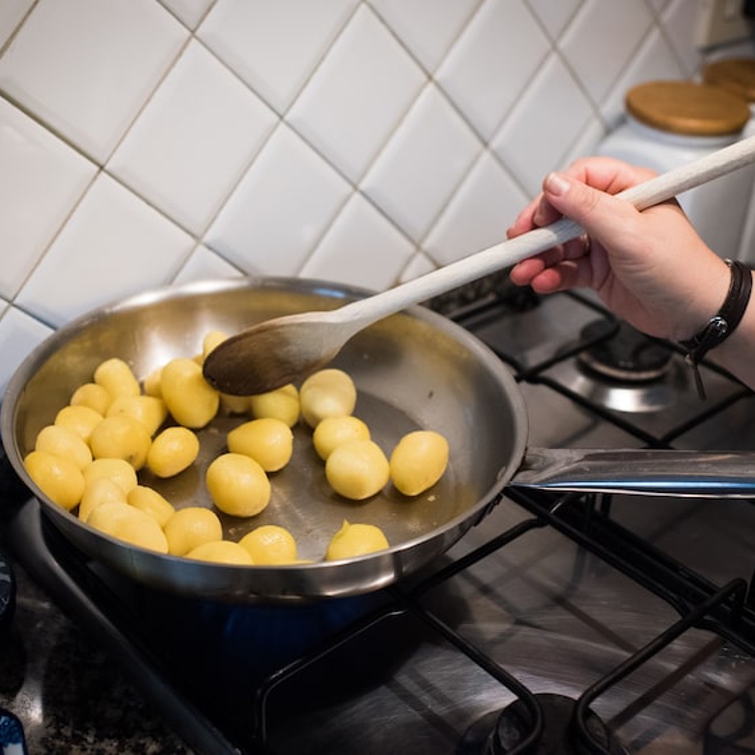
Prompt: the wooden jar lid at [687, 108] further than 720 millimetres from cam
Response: yep

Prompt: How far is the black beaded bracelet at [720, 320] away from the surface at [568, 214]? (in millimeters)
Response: 102

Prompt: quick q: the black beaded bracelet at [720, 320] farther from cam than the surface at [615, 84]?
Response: nope

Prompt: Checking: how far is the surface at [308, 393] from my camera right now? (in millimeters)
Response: 893

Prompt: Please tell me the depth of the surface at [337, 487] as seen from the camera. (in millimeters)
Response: 841

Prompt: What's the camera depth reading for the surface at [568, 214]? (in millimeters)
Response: 816

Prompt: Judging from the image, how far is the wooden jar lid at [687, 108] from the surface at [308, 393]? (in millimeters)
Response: 359

